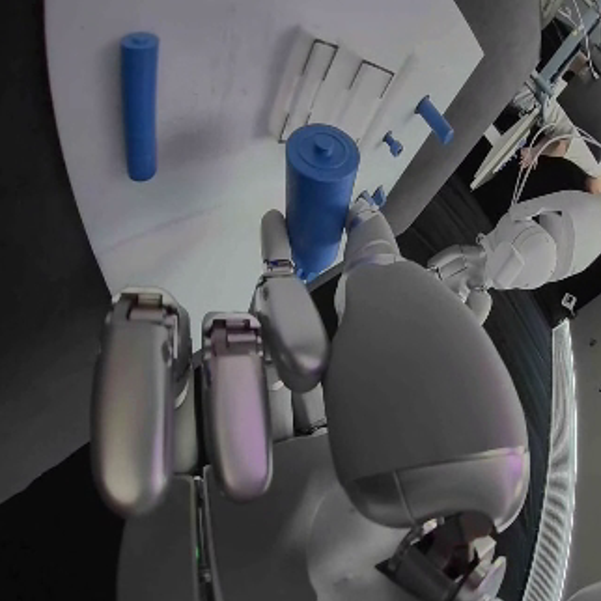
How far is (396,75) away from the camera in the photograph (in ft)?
0.534

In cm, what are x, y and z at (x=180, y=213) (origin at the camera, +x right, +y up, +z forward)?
(-7.9, 4.4, 14.9)

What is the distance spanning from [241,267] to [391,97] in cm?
19.5

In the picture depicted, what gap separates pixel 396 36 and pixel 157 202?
7.25 inches

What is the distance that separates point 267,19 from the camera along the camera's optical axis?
0.087 metres

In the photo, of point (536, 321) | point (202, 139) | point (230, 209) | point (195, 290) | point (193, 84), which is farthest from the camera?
point (536, 321)

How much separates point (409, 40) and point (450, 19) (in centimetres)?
5.6

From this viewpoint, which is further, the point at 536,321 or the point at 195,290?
the point at 536,321

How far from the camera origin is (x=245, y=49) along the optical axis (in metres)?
0.094

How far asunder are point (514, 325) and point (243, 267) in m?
1.859

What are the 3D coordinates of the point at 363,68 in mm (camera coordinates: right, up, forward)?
(35, 111, 121)

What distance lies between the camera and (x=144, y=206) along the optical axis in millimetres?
125

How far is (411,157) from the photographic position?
1.069ft

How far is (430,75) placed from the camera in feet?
0.609

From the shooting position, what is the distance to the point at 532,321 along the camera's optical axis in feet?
4.919

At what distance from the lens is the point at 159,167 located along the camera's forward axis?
0.114m

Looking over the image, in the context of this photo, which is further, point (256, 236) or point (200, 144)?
point (256, 236)
